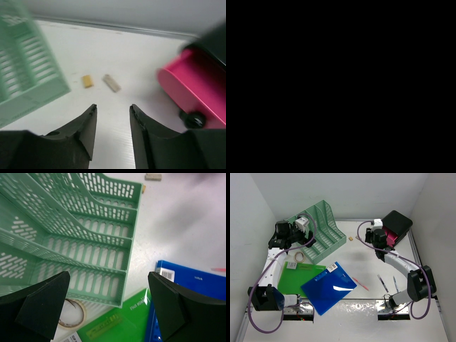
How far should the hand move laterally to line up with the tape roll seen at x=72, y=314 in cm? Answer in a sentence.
The left/right gap between the gripper fingers and the tape roll seen at x=72, y=314 measures 10.8cm to the left.

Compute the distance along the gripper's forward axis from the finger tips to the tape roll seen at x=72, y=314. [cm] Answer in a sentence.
Ignoring sideways offset, the tape roll seen at x=72, y=314 is ahead of the fingertips along the gripper's pointing direction by 3.8cm.

